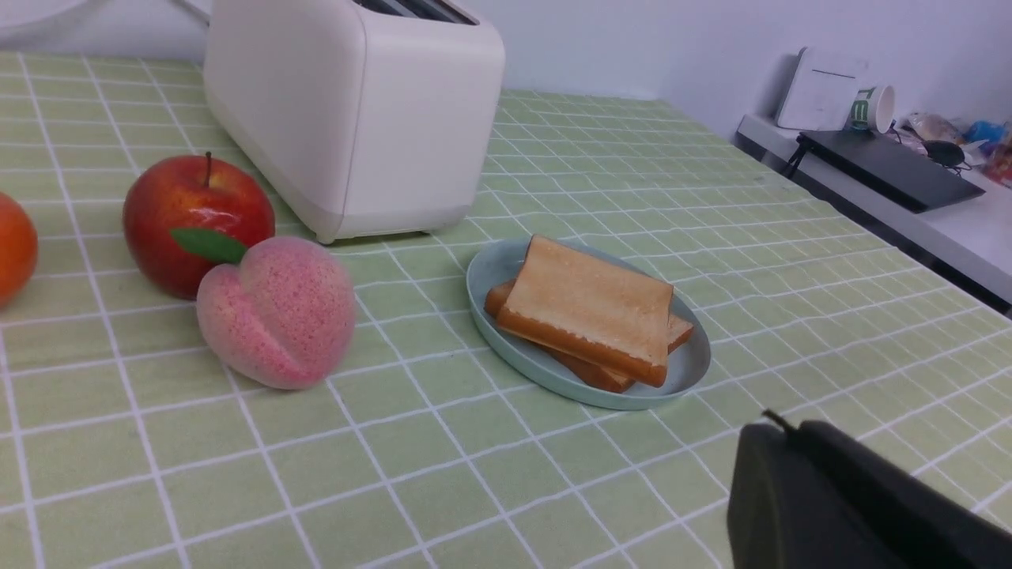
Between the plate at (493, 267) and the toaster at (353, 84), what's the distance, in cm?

17.5 cm

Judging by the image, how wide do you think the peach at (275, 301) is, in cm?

7.6 cm

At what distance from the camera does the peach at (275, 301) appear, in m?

0.350 m

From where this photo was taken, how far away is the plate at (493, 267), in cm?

54.5 cm

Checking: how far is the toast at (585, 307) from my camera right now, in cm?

48.7 cm

